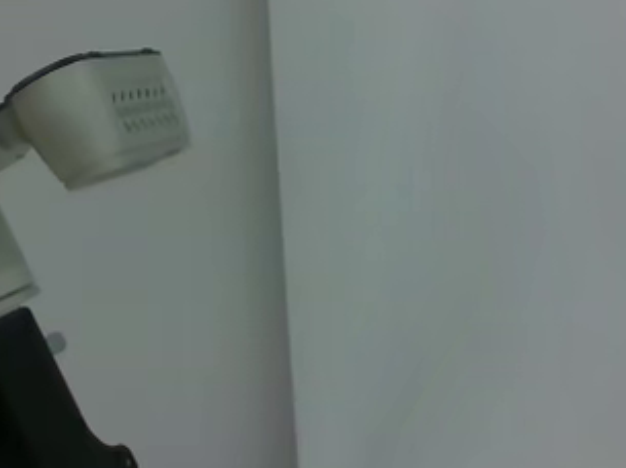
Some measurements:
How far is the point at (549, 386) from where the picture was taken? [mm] 650
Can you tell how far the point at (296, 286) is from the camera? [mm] 909
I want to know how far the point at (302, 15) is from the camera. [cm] 86.4
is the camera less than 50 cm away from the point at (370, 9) No.
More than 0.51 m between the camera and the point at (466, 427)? Yes.
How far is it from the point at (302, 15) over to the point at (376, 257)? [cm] 18.4
